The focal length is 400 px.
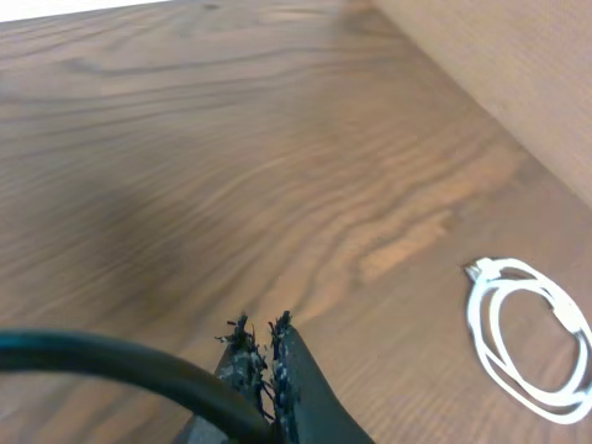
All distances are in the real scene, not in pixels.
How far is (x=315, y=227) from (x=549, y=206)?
0.26 meters

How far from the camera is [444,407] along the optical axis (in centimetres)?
26.9

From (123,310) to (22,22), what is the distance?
287 millimetres

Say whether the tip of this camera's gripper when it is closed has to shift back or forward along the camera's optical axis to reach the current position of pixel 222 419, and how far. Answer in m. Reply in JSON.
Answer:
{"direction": "back", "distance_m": 0.037}

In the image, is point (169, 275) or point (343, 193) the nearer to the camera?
point (169, 275)

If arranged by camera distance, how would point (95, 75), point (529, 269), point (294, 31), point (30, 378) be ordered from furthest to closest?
point (294, 31)
point (529, 269)
point (95, 75)
point (30, 378)

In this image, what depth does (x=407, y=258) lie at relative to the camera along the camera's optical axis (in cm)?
32.7

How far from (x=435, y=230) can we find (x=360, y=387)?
15.7cm

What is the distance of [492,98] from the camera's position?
0.47 meters

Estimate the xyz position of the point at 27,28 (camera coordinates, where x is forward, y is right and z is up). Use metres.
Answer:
(0.330, -0.239, 0.172)

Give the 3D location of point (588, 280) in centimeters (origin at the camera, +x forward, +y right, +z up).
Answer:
(37.6, 25.5, -5.1)

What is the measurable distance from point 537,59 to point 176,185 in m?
0.38

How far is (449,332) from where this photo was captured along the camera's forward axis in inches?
11.90

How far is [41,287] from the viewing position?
0.23m

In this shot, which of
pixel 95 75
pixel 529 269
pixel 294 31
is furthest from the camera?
pixel 294 31

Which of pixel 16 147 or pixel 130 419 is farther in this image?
pixel 16 147

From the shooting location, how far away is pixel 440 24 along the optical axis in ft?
1.58

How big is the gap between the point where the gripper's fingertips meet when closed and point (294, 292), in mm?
186

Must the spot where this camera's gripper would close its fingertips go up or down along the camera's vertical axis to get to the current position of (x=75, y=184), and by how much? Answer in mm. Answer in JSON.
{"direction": "up", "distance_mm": 61}

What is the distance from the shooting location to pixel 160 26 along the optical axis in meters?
0.39

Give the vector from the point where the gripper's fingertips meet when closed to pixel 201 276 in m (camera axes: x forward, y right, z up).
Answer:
(0.170, -0.054, -0.002)

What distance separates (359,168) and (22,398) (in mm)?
298

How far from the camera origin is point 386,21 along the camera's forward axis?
0.52 metres

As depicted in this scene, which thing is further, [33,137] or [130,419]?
[33,137]

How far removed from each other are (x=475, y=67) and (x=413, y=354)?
1.129 ft

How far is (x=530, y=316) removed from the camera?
33.3 centimetres

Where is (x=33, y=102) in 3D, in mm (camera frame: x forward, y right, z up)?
(293, -206, 94)
